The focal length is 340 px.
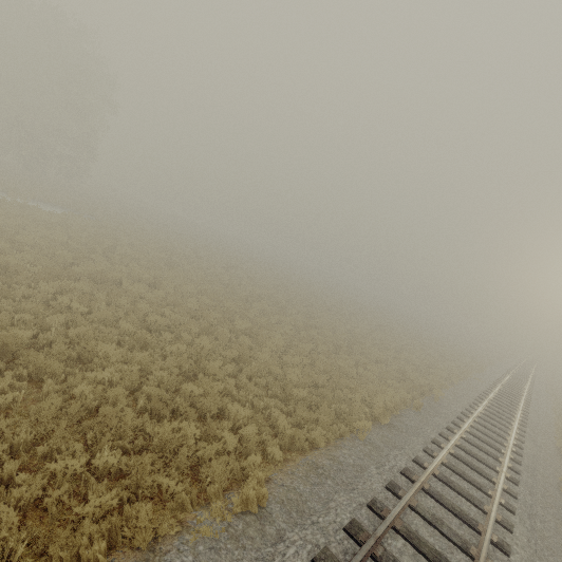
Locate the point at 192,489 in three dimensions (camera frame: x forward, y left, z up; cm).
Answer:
(601, 161, -382)

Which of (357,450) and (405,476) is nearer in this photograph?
(405,476)

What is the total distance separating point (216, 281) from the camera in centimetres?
2337

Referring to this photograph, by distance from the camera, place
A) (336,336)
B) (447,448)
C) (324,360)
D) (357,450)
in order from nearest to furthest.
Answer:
(357,450)
(447,448)
(324,360)
(336,336)

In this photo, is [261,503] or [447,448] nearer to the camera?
[261,503]

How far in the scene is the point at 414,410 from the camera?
46.0 feet

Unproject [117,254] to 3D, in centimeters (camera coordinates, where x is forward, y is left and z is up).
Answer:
(1897, 925, 148)

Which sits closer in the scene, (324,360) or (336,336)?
(324,360)

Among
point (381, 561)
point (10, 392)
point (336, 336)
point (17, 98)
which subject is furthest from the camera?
point (17, 98)

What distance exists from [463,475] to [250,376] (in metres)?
6.91

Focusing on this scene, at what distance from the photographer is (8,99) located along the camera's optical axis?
105 ft

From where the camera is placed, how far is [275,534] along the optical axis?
5482 mm

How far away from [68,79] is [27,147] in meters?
7.82

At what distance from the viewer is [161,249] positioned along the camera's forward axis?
2645 cm

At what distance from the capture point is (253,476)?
21.2ft

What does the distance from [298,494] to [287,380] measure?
5552mm

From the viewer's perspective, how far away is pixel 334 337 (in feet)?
69.1

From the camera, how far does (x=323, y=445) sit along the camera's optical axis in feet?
29.4

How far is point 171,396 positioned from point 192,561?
4395mm

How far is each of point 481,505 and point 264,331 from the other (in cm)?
1081
